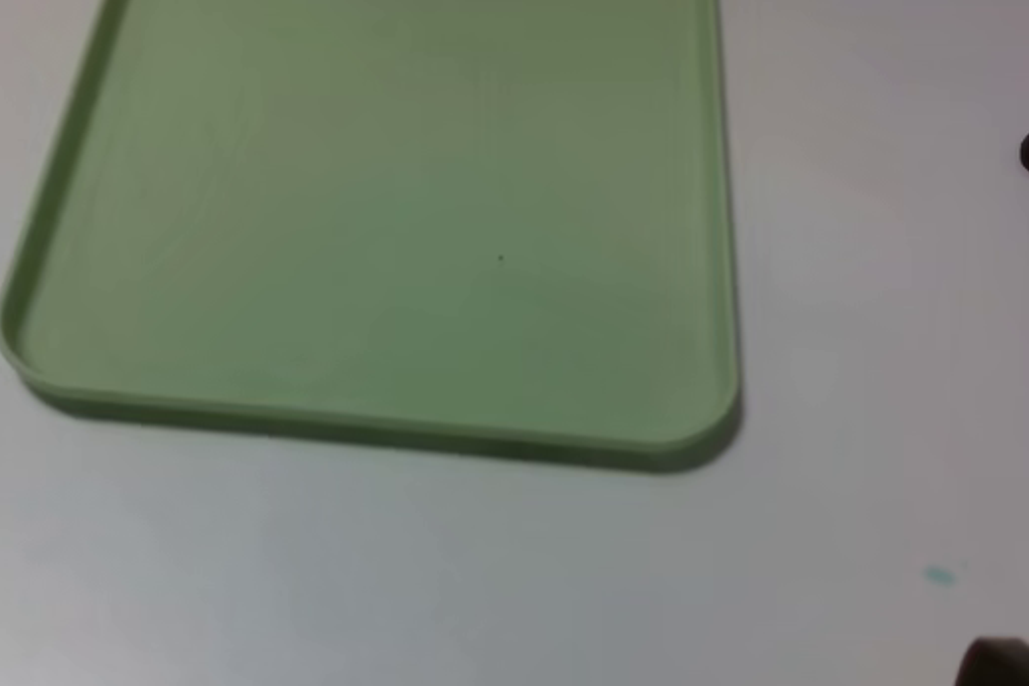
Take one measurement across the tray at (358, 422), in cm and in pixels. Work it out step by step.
Actual size ≈ 27.0 cm
Opposite edges: (30, 219), (730, 219)
Size in pixels = 730 - 30 = 700 px
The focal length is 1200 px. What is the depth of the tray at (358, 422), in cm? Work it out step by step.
Depth = focal length * actual size / size in pixels = 1200 * 27.0 / 700 = 46.3 cm
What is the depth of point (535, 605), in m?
0.393
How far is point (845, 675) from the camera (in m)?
0.381
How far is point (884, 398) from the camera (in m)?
0.437
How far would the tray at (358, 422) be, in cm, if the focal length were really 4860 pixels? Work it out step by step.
Depth = focal length * actual size / size in pixels = 4860 * 27.0 / 700 = 187.5 cm
